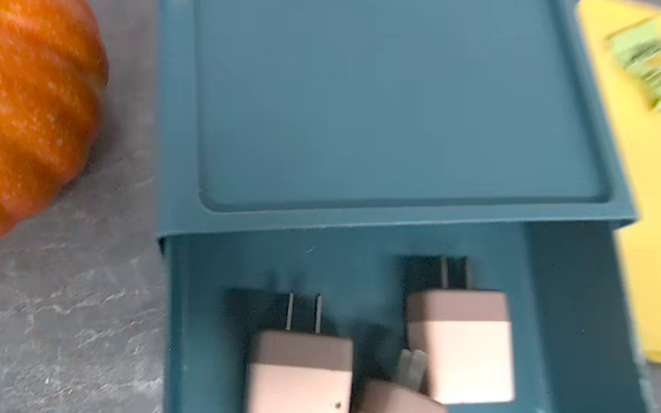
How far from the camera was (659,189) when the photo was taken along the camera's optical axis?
0.506 m

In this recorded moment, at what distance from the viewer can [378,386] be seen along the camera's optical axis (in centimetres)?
19.0

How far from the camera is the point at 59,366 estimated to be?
32.5cm

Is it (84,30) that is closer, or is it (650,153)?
(84,30)

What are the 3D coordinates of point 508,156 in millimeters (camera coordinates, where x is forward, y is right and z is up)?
(195, 71, 18)

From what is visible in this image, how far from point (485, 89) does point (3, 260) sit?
33.2cm

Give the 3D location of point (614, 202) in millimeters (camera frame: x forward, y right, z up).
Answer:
(196, 114, 1)

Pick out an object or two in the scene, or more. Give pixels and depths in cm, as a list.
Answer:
- pulled-out top drawer (590, 351): 22.1 cm

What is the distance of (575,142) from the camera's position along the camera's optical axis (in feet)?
0.676

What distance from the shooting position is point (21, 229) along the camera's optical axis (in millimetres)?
347

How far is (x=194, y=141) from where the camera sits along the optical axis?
0.161 m

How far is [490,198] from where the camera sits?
186 mm

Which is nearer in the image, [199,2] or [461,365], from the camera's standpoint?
[199,2]

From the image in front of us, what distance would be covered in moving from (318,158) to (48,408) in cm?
27.0

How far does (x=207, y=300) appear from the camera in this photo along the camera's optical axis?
8.31 inches

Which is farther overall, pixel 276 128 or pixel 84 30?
pixel 84 30

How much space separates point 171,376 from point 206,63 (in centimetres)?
10.8

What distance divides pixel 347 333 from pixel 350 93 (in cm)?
10.2
